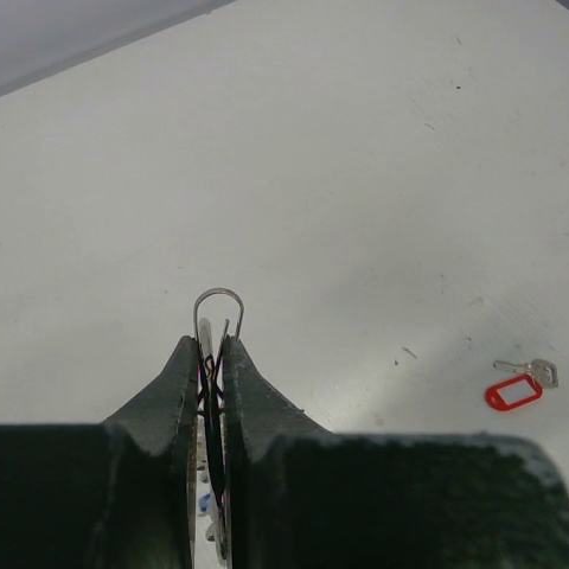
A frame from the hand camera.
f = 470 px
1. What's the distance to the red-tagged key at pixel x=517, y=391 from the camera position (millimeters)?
389 mm
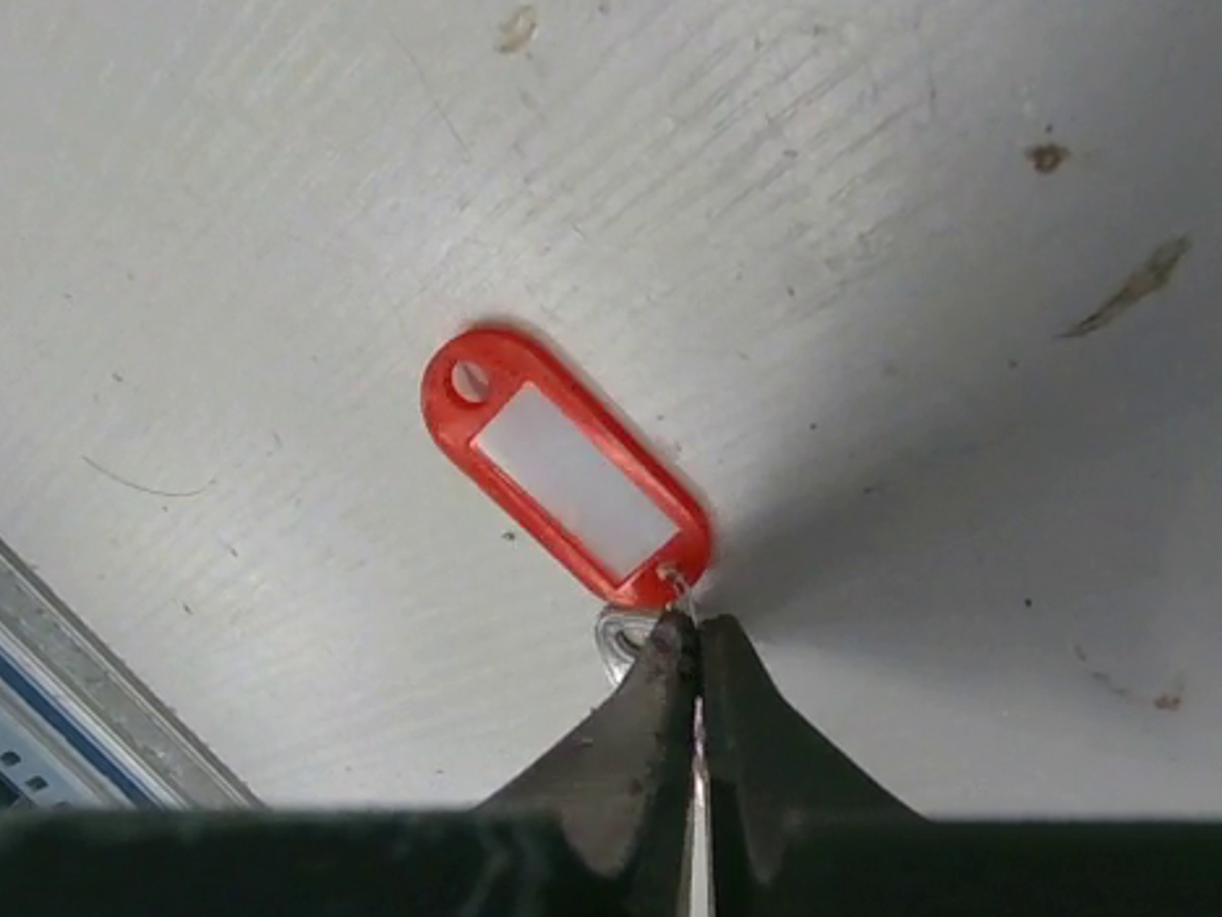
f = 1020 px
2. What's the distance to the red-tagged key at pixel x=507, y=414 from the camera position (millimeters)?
147 mm
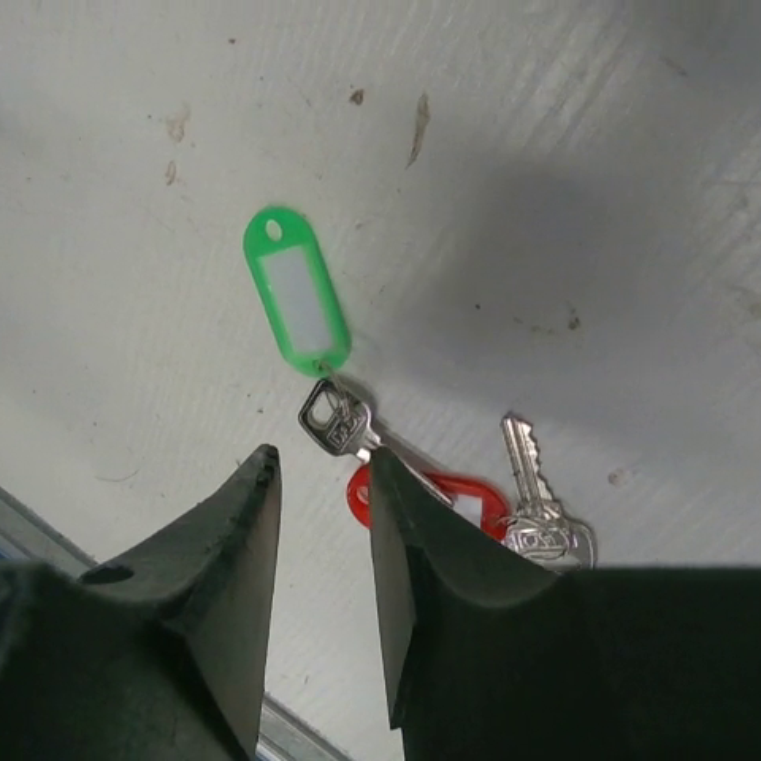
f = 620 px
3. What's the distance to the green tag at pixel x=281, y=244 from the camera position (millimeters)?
167 mm
